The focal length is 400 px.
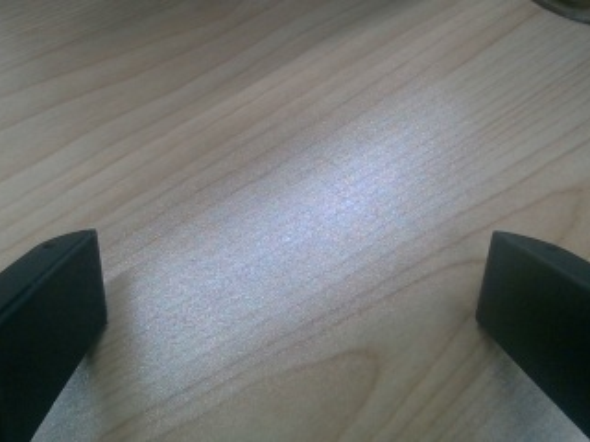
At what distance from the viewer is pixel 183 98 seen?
154 mm

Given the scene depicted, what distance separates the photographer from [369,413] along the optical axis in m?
0.107

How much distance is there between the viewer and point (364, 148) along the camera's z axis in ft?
0.490

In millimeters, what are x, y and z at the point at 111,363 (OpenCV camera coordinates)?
(-43, 33, 89)

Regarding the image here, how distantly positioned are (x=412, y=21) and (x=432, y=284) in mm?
124

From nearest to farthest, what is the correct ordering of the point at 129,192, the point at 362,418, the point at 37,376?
the point at 37,376, the point at 362,418, the point at 129,192

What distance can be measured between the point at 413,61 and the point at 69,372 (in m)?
0.168

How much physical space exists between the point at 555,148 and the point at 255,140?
0.360 feet

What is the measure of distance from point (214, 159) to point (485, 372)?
0.335 feet

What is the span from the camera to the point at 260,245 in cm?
12.7

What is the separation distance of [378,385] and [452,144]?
3.61 inches

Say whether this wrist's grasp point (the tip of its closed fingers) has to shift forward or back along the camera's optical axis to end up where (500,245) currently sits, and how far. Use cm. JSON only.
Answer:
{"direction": "back", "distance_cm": 2.5}

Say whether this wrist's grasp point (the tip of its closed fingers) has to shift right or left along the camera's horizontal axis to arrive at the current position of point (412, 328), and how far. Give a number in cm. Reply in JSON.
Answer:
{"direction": "right", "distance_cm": 3.5}

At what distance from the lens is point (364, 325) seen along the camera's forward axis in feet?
0.387

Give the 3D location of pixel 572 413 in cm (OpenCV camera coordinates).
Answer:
(4.8, 3.4, 7.5)

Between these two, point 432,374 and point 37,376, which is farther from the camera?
point 432,374

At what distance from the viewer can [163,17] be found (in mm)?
176

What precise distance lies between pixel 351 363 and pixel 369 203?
2.05 inches

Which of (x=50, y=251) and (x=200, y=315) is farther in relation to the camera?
(x=200, y=315)

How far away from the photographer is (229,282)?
0.394ft

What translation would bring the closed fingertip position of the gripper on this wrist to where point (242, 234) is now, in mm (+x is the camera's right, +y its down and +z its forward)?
(-15, -3, 13)

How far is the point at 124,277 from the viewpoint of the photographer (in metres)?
0.111

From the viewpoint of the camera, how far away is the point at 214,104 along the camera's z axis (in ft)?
0.505

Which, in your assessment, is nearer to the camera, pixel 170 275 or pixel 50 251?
pixel 50 251

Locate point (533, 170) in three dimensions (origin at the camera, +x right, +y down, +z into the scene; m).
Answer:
(0.085, -0.018, 0.151)

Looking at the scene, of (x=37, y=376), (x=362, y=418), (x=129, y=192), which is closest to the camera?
(x=37, y=376)

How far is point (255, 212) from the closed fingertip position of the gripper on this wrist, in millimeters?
23
